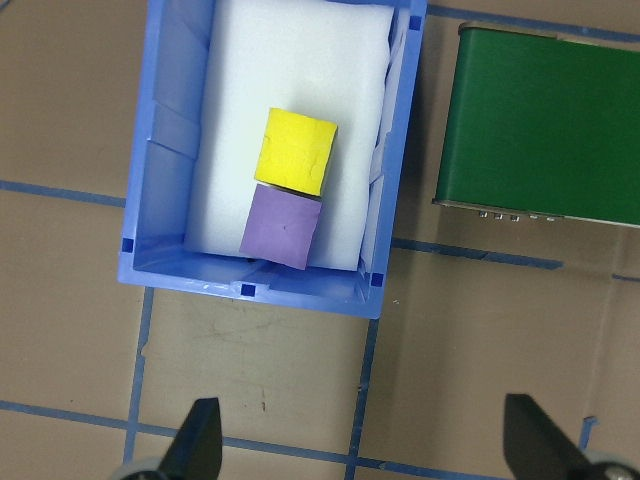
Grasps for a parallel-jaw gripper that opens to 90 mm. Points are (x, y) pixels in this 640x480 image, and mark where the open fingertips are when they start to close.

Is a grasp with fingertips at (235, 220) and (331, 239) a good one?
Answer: Yes

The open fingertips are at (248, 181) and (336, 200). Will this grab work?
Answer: Yes

